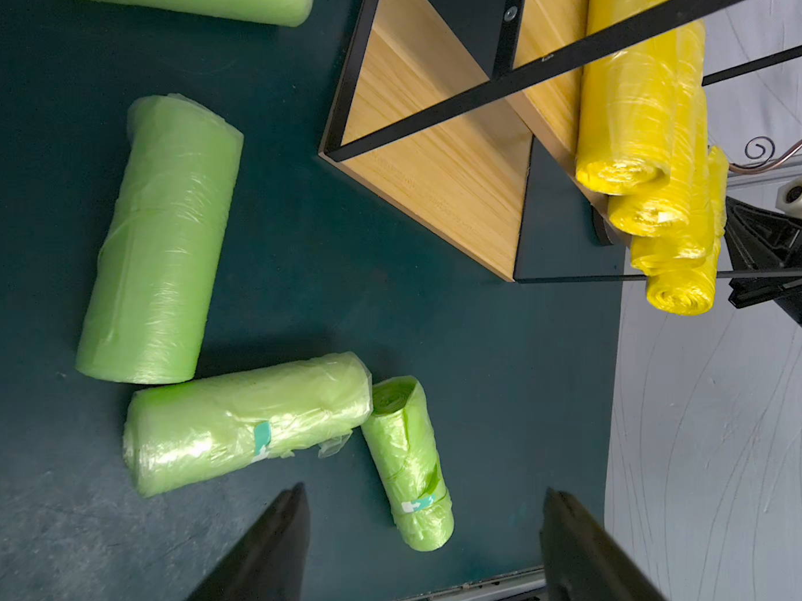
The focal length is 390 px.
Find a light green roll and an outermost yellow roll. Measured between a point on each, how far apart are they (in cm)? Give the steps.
Light green roll: pixel (161, 248), depth ≈ 19.7 cm
Outermost yellow roll: pixel (628, 91), depth ≈ 21.2 cm
Offset in the image plane ≈ 25.7 cm
Depth offset = 21.2 - 19.7 = 1.5 cm
Straight-line distance = sqrt(offset in the image plane^2 + depth offset^2) = sqrt(25.7^2 + 1.5^2) = 25.7 cm
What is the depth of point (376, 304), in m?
0.344
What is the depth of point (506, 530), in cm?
48.7
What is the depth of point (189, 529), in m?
0.239
